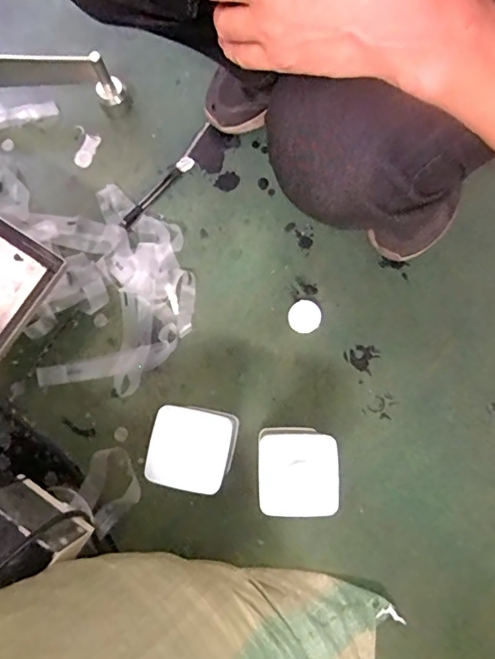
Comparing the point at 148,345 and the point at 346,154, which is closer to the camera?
the point at 346,154

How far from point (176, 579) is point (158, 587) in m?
0.04

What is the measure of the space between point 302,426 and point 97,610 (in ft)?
1.15

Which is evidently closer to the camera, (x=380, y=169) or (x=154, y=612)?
(x=380, y=169)

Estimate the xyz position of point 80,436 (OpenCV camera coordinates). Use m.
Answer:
(-0.230, 0.148, 0.676)

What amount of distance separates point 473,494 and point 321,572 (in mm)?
227

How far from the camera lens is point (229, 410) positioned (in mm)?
671

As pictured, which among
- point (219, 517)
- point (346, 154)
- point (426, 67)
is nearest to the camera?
point (426, 67)

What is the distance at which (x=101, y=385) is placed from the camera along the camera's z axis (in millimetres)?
688

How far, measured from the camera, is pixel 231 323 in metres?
0.70

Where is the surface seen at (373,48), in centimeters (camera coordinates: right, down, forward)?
(6.9, -15.4, 26.8)

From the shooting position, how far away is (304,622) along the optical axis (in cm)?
57.9

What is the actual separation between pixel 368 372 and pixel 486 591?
0.32 metres

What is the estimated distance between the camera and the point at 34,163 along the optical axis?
0.76 m

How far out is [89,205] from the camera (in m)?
0.74

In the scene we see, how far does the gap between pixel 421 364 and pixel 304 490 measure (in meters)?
0.29

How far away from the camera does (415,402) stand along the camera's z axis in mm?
675

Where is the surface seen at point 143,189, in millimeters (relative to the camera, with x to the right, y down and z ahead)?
(-155, -210, 733)

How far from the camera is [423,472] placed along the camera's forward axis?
65.9cm

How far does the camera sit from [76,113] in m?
0.76

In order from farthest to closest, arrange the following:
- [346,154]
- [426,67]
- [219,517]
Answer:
[219,517], [346,154], [426,67]

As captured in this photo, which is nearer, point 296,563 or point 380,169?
point 380,169

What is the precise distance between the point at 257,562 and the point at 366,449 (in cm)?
20.8
